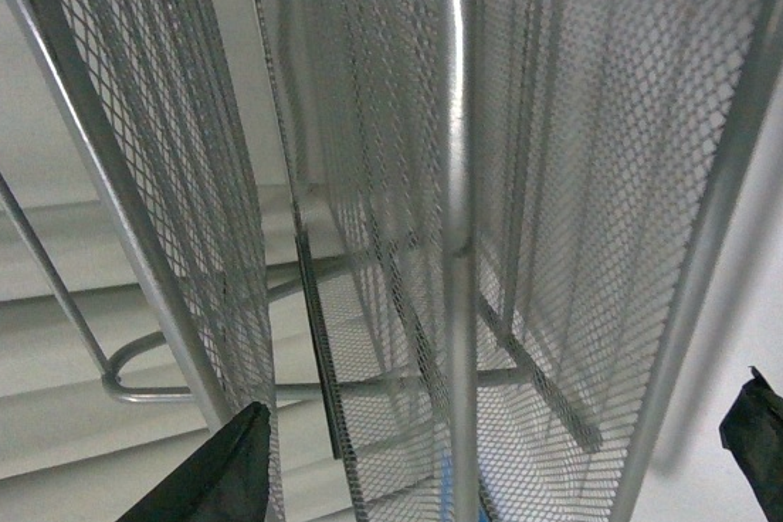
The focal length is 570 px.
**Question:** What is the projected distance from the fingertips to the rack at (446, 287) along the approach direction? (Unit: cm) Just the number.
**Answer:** 1.3

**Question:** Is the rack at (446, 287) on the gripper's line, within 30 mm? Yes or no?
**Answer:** Yes

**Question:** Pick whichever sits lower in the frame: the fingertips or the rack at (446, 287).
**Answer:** The fingertips

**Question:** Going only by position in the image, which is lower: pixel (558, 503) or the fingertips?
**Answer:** Pixel (558, 503)

